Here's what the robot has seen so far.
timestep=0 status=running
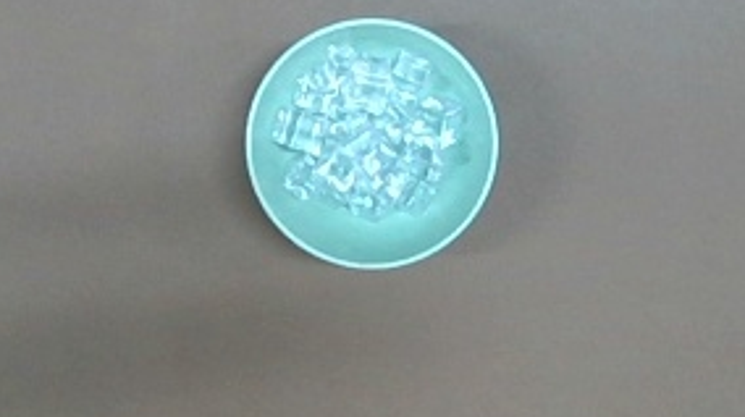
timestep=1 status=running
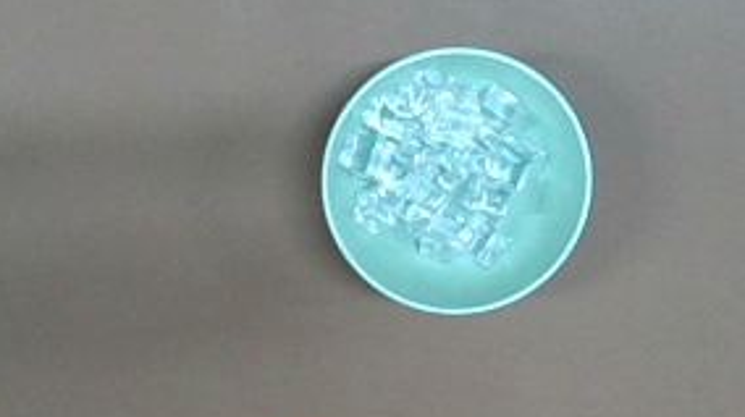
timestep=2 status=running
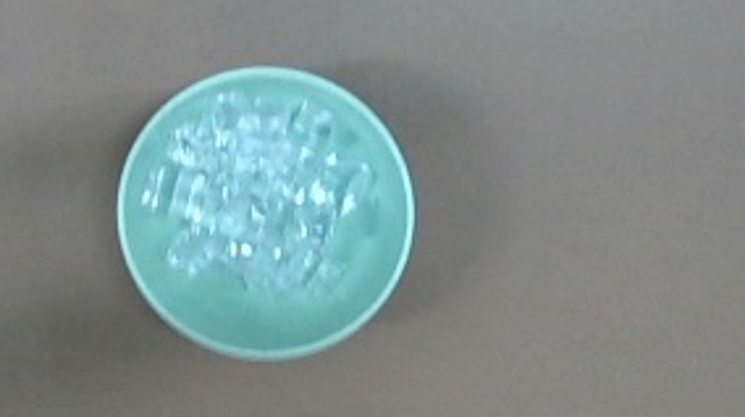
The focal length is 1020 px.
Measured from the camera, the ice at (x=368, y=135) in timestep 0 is 571 millimeters away.
